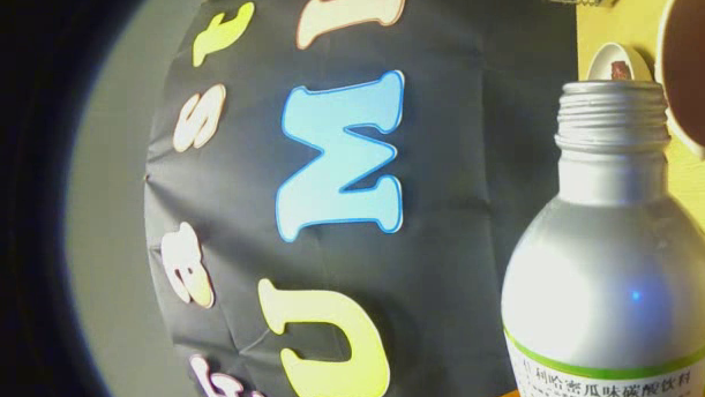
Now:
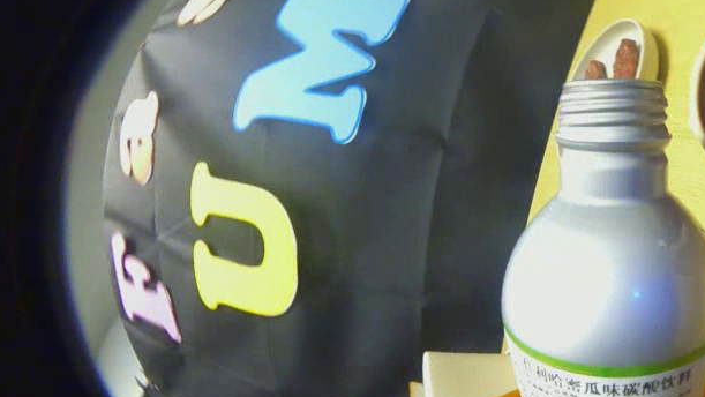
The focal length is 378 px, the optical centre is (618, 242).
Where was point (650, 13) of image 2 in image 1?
[626, 30]
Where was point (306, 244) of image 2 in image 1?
[388, 331]
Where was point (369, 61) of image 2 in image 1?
[390, 149]
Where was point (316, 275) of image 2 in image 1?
[405, 356]
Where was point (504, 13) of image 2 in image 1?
[497, 72]
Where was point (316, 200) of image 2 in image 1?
[386, 290]
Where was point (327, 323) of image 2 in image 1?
[425, 396]
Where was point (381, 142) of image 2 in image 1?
[429, 223]
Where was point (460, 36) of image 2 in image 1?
[465, 105]
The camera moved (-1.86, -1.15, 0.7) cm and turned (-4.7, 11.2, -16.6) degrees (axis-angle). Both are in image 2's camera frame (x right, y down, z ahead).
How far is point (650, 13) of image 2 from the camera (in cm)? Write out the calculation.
In image 1: (626, 30)
Lens distortion: too large to triangulate
Depth ~ 40.7 cm
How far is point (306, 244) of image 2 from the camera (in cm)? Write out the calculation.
In image 1: (388, 331)
Lens distortion: too large to triangulate
Depth ~ 51.7 cm
